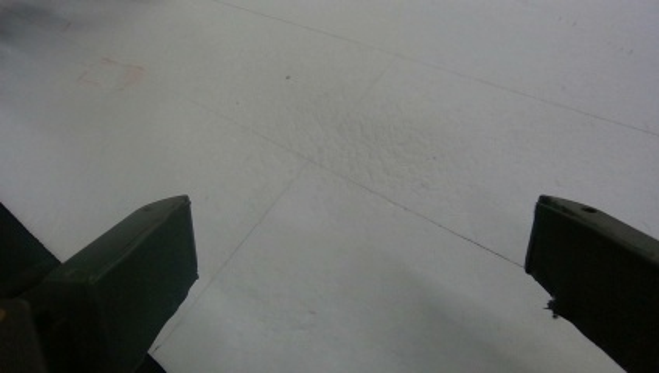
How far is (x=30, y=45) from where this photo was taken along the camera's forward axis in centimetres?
27.0

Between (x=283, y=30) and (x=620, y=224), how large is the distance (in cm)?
22.7

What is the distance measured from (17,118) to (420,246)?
0.884ft

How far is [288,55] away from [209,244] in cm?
13.5

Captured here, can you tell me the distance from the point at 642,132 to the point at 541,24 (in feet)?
0.30

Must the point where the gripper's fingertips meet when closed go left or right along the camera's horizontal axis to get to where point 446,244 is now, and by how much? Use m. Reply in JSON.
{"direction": "right", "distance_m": 0.042}

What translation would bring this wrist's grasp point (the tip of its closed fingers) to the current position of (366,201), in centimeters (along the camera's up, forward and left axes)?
(-0.1, 5.0, -0.9)

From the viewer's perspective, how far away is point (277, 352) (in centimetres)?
13.3

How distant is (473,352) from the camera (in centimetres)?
12.5

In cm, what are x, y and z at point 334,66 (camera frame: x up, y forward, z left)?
(7.6, 21.4, -0.4)

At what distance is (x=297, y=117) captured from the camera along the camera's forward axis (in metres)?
0.20

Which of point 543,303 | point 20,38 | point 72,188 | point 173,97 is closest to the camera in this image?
point 543,303

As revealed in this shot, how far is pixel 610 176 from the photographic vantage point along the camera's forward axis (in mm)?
153

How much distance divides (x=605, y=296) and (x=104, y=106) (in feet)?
0.87

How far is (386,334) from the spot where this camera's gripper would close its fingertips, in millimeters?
56

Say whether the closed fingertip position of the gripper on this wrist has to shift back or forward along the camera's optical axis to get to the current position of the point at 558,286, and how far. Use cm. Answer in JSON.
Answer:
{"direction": "back", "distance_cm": 2.9}

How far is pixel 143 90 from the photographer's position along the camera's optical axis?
0.23 meters

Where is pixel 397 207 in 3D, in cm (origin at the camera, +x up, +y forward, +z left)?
(-1.0, 15.8, -3.2)

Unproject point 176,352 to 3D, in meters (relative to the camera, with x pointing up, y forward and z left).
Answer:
(-0.068, 0.137, 0.062)

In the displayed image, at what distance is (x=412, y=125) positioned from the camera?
0.18 meters

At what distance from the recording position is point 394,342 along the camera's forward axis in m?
0.13

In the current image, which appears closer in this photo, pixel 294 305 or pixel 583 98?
pixel 294 305

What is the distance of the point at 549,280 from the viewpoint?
0.283 ft

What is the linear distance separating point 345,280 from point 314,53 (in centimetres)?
15.1

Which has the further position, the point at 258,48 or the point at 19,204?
the point at 258,48

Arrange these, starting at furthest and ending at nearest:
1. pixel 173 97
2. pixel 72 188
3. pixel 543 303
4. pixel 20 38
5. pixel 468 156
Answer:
1. pixel 20 38
2. pixel 173 97
3. pixel 72 188
4. pixel 468 156
5. pixel 543 303

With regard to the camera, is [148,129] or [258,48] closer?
[148,129]
